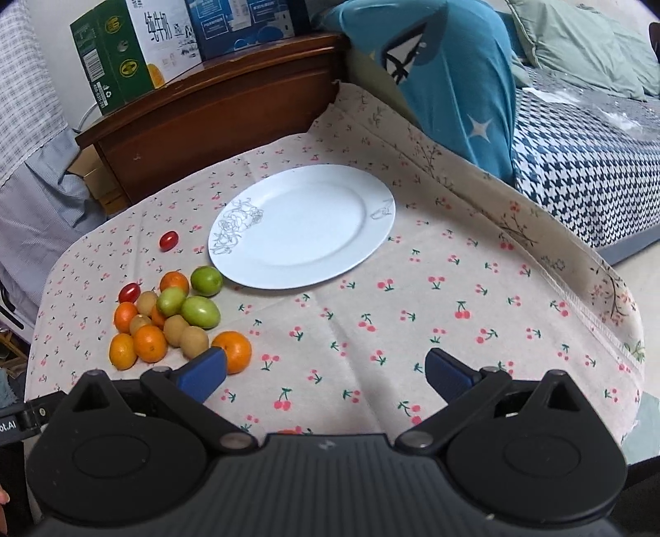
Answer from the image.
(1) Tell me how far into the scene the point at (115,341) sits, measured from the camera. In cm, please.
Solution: 23.8 centimeters
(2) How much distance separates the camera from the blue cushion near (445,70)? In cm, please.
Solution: 20.3 centimeters
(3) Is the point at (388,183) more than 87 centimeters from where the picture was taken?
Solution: no
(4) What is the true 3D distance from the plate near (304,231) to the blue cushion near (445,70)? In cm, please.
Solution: 21.3 centimeters
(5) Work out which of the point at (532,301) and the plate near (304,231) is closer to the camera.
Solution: the point at (532,301)
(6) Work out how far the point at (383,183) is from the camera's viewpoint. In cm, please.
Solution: 33.6 centimeters
